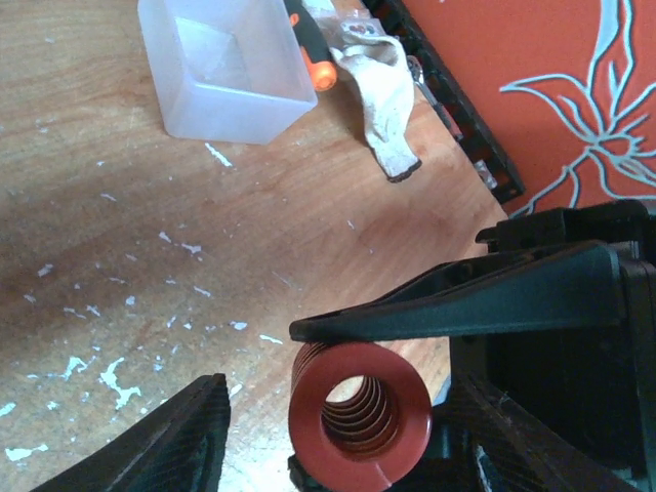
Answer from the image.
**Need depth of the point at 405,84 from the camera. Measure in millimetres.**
446 mm.

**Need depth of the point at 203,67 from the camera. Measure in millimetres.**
357 mm.

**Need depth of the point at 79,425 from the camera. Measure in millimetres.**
215 mm.

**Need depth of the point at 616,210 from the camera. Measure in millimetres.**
112 mm.

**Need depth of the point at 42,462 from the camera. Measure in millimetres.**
201 mm.

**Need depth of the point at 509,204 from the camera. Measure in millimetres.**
691 mm.

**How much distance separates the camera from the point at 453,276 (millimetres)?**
137 mm.

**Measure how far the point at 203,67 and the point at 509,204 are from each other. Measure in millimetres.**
545 mm.

